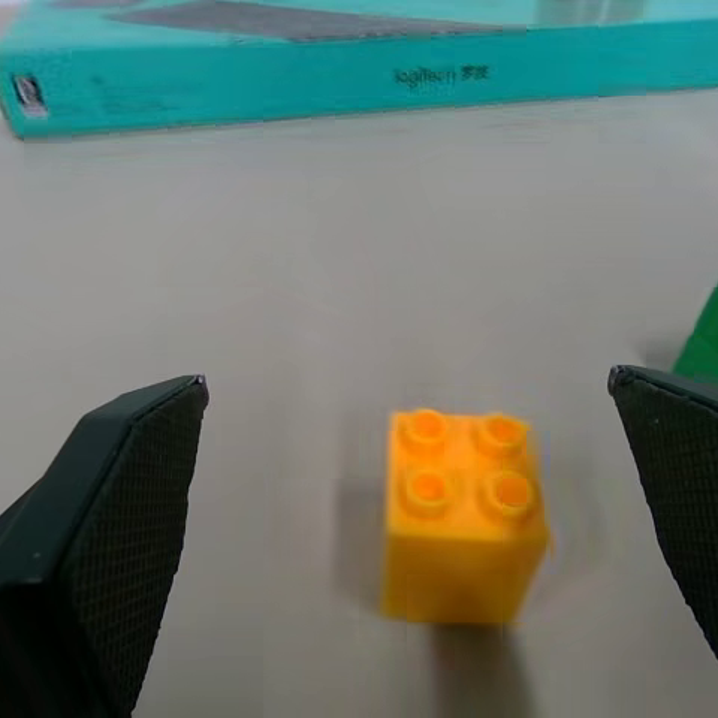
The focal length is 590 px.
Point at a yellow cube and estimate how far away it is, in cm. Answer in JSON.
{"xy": [467, 527], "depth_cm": 10.0}
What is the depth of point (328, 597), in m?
0.121
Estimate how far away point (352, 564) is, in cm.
12.7
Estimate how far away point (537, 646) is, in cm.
11.5
